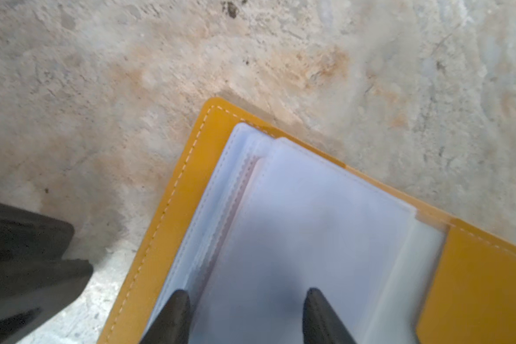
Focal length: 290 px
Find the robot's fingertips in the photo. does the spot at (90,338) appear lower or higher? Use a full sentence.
In the photo, the spot at (90,338) appears lower than the robot's fingertips.
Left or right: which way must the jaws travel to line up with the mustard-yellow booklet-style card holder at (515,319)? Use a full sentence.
The side of the gripper that the mustard-yellow booklet-style card holder at (515,319) is on is the right.
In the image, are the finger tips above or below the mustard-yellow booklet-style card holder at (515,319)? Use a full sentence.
In the image, the finger tips are above the mustard-yellow booklet-style card holder at (515,319).
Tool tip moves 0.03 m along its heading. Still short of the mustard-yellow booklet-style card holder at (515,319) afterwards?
no
